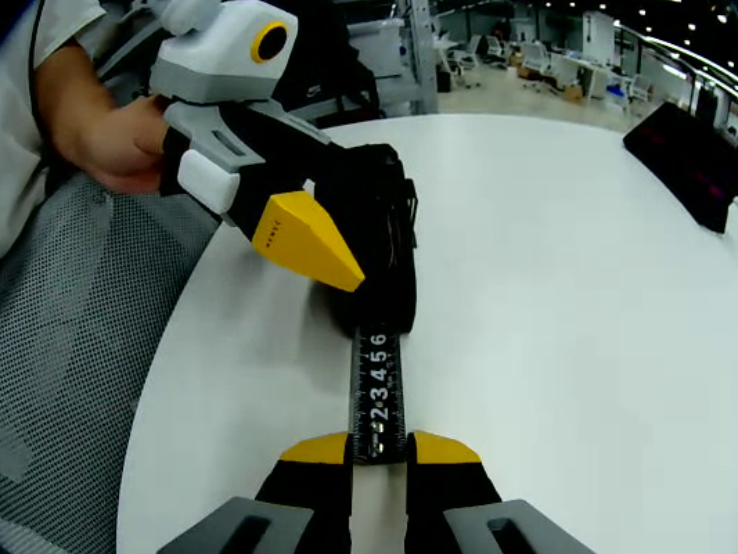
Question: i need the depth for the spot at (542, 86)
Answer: about 3.013 meters

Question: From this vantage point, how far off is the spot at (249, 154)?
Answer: about 0.125 meters

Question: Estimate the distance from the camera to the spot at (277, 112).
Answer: about 0.178 meters

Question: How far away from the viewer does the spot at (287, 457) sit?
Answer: about 0.076 meters

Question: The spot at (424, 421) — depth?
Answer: about 0.126 meters

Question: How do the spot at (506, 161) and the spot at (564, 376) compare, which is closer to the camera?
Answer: the spot at (564, 376)

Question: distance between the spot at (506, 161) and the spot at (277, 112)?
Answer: about 0.237 meters

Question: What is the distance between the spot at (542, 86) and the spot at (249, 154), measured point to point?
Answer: about 4.696 meters

